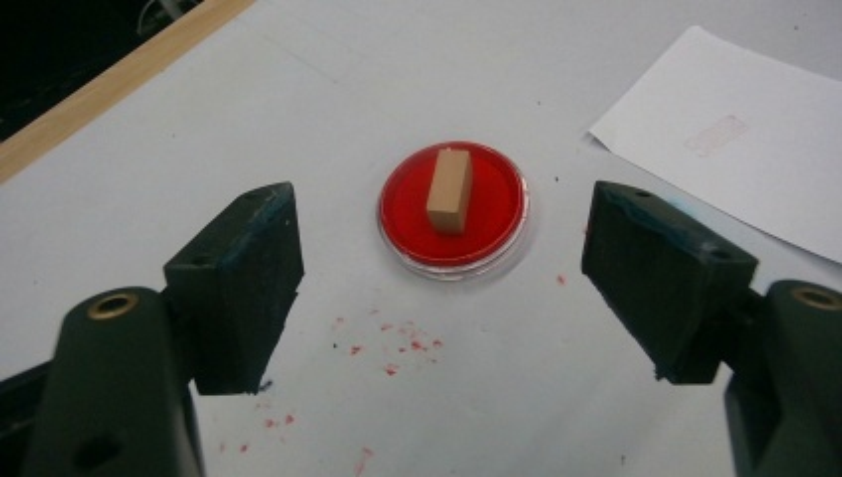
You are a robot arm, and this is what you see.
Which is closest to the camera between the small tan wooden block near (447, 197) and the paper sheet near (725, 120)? the small tan wooden block
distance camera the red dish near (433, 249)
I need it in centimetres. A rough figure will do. roughly 21 cm
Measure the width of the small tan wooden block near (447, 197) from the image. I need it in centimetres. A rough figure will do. roughly 2 cm
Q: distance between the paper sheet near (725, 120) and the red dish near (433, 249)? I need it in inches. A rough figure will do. roughly 7 in
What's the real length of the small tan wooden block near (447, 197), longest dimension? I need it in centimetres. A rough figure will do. roughly 4 cm
